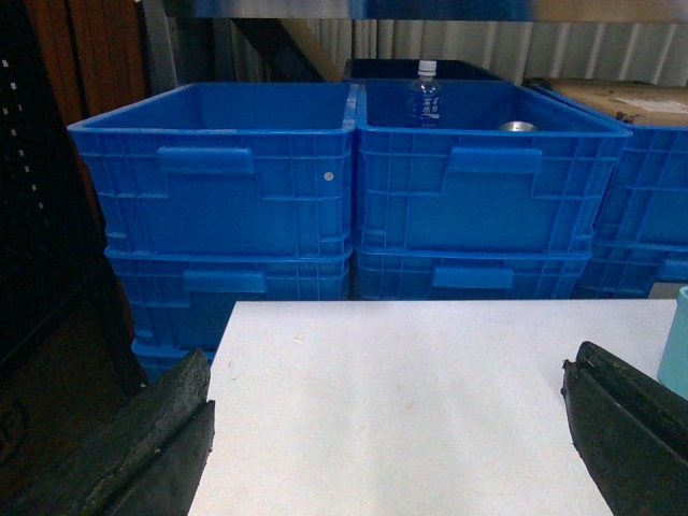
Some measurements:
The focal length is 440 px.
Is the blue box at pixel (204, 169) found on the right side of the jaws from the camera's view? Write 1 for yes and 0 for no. 0
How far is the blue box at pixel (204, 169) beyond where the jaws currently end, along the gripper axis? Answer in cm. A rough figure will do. 38 cm.
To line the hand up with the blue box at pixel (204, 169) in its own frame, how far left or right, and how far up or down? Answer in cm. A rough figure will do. Left: 16 cm and down: 7 cm.
